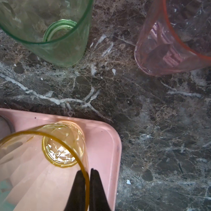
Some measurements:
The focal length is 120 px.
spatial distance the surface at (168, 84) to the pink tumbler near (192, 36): 7.2 centimeters
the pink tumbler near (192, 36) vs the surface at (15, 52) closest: the surface at (15, 52)
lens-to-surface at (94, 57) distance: 18.0 centimeters
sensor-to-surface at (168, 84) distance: 19.3 centimeters
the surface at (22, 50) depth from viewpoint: 16.6 centimeters
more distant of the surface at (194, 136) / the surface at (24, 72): the surface at (194, 136)
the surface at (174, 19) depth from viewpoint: 19.4 centimeters
